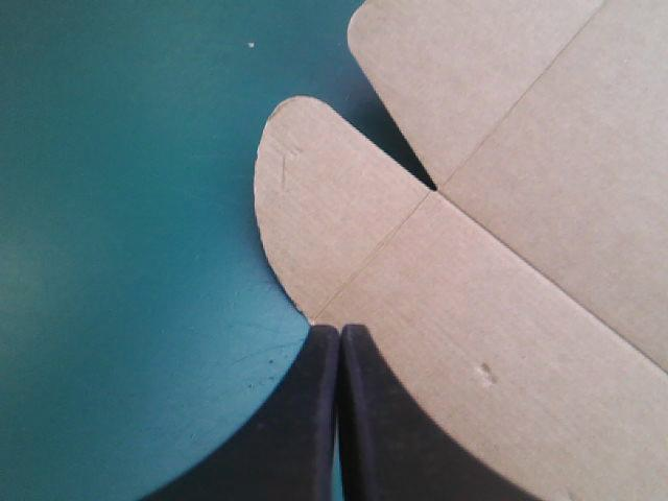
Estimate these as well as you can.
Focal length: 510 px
The distance from the camera to the spot at (117, 272) is 28 centimeters.
By my estimate, the spot at (424, 306) is 23 centimeters from the camera.
In this photo, of the spot at (364, 86) and the spot at (87, 280), the one closer to the camera is the spot at (87, 280).
As the crow flies, the spot at (169, 277) to the spot at (364, 86) is 17 centimeters.
Looking through the camera, the spot at (169, 277) is about 28 centimeters away.
